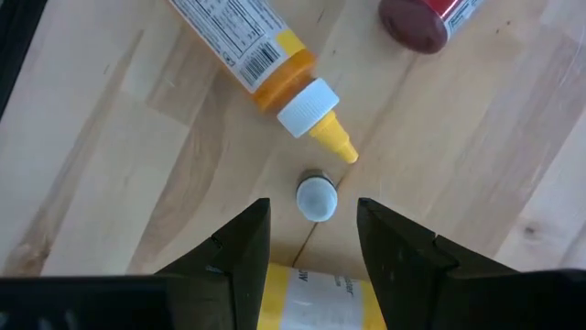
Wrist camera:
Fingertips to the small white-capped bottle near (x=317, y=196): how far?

1.3 centimetres

